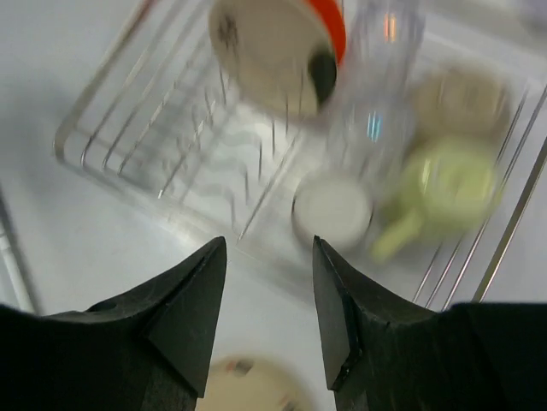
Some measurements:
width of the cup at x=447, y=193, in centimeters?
7.4 cm or so.

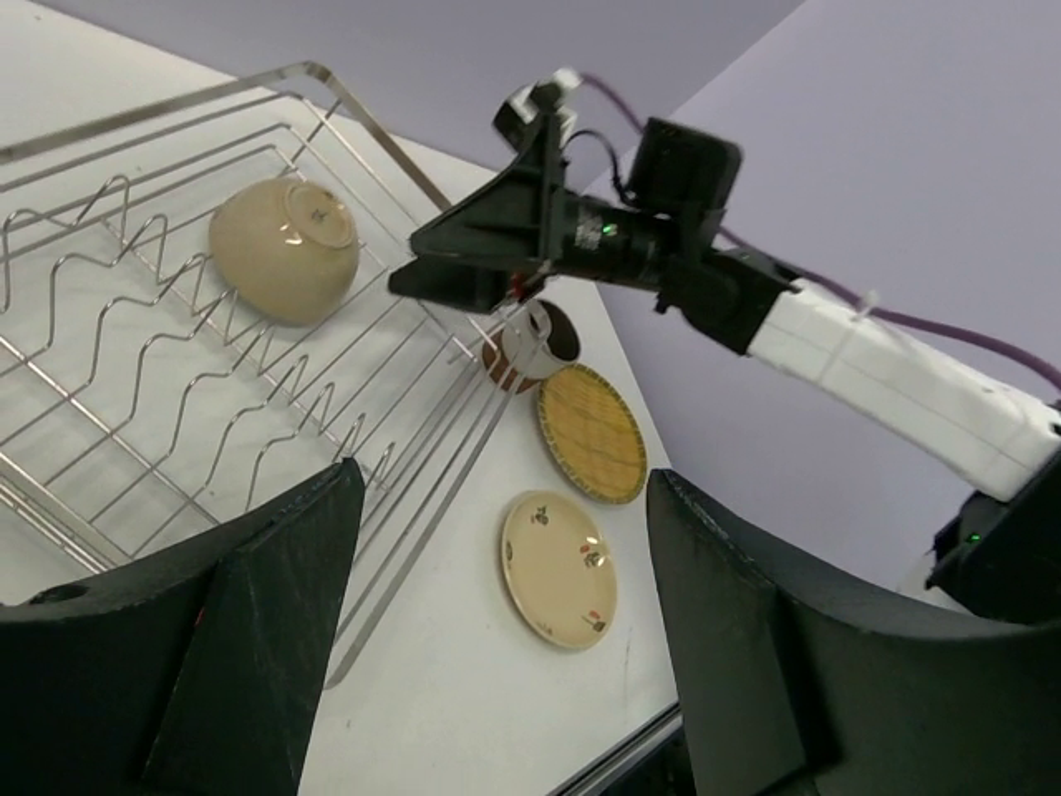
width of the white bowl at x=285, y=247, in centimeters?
10.7 cm or so.

